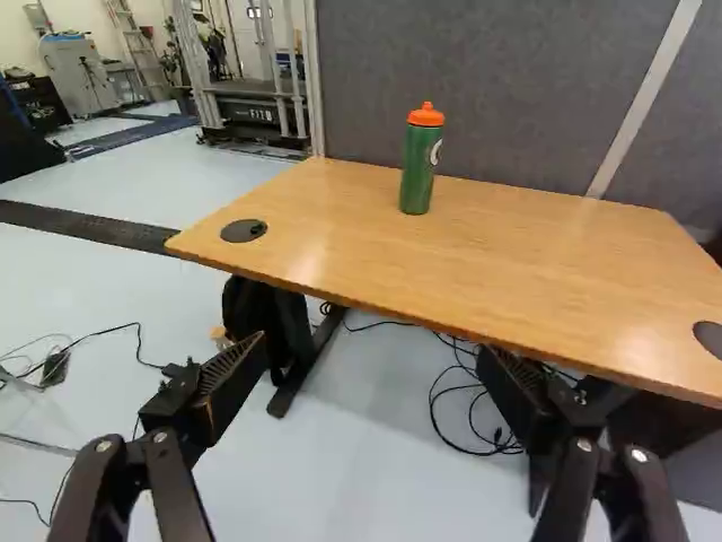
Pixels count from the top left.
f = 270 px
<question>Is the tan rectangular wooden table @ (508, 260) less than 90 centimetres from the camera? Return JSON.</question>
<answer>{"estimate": true}</answer>
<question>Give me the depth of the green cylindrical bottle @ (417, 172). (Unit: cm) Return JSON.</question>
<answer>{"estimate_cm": 56.5}</answer>
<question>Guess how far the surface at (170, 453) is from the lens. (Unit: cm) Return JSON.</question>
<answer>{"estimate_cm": 9.6}</answer>
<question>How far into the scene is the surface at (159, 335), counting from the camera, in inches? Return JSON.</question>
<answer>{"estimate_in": 46.3}</answer>
